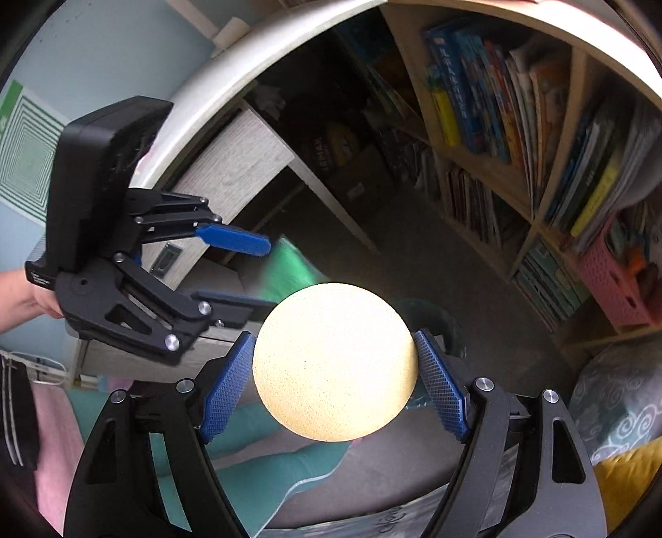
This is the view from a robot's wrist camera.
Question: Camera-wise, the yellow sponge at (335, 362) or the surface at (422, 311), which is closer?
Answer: The yellow sponge at (335, 362).

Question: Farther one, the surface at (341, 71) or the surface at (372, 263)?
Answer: The surface at (372, 263).

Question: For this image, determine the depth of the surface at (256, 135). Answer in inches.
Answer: Approx. 12 inches.

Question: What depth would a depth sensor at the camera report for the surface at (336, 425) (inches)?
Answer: Approx. 3 inches.

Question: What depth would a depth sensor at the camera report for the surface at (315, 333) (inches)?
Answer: Approx. 4 inches.

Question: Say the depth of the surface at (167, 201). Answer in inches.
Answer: Approx. 6 inches.

